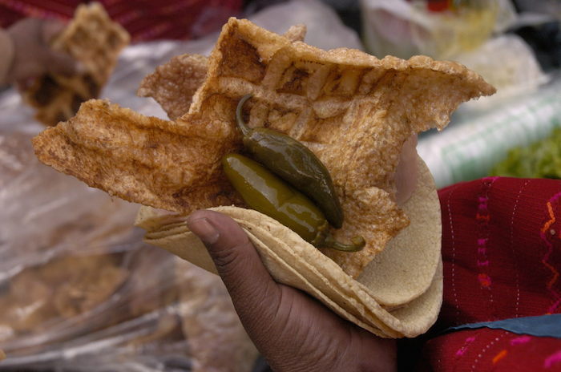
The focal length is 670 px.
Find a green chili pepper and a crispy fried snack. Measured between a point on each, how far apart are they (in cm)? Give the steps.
Green chili pepper: at (281, 202), depth ≈ 32.9 cm
Crispy fried snack: at (284, 102), depth ≈ 35.4 cm
Offset across the image ≈ 5.2 cm
Depth offset = 35.4 − 32.9 = 2.5 cm
Straight-line distance = √(offset across the image² + depth offset²) = √(5.2² + 2.5²) = 5.8 cm
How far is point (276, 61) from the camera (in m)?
0.341
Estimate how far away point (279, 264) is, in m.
0.316
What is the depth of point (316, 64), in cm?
34.3
